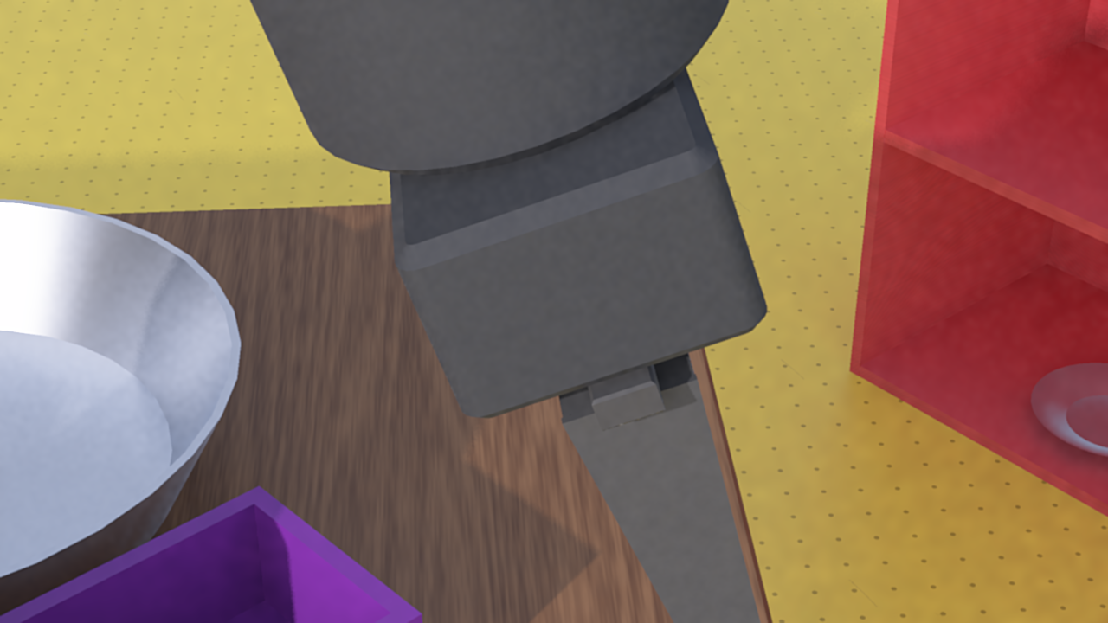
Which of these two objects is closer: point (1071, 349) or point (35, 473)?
point (35, 473)

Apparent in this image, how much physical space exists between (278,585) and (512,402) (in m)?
0.30

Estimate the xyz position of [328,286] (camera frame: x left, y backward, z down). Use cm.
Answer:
(8.9, -73.6, -1.0)

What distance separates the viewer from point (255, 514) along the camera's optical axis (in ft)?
1.82

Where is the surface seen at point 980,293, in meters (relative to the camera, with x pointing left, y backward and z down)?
(-0.436, -1.908, -0.018)

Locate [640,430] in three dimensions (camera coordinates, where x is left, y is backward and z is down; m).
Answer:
(-0.013, -0.287, 0.018)

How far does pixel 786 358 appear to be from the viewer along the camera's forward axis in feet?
6.05

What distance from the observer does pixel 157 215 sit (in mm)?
785

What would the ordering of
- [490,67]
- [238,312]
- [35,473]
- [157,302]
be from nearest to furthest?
[490,67] < [35,473] < [157,302] < [238,312]

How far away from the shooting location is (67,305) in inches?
27.38

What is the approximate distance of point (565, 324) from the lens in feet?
0.88

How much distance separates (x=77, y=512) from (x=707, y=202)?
1.312 ft

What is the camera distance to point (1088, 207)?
155.4 centimetres

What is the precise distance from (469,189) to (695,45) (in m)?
0.04

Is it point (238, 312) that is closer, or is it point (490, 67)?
point (490, 67)

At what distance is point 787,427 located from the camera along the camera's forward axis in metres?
1.75

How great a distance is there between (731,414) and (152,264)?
1138mm

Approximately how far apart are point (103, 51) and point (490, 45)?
7.538 feet

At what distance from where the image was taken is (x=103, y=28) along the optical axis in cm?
252.0

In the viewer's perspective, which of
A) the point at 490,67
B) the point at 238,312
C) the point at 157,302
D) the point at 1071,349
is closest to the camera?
the point at 490,67

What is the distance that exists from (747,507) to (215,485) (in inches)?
41.84

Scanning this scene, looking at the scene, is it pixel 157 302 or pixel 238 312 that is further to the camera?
pixel 238 312

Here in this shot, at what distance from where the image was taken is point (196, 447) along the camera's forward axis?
571 mm
